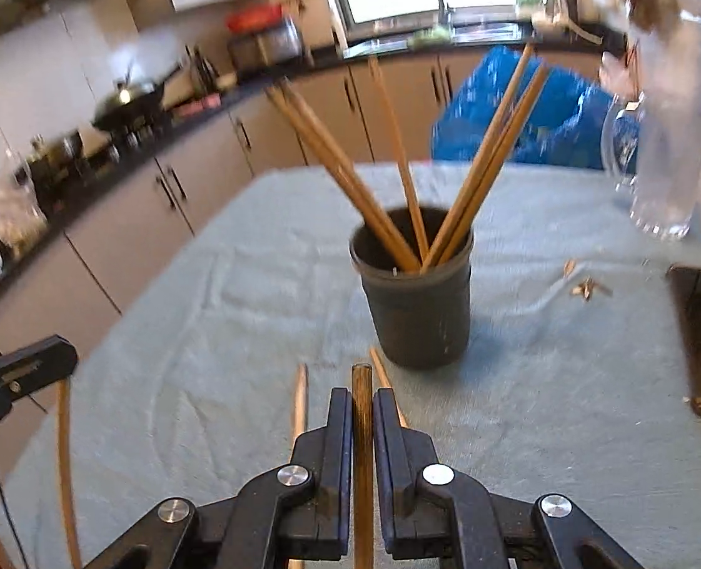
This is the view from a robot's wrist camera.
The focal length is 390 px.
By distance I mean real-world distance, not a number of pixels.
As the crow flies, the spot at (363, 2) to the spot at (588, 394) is 220.1 centimeters.
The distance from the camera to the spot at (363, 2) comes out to 169.9 centimeters.
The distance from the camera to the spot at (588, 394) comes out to 22.8 centimeters.
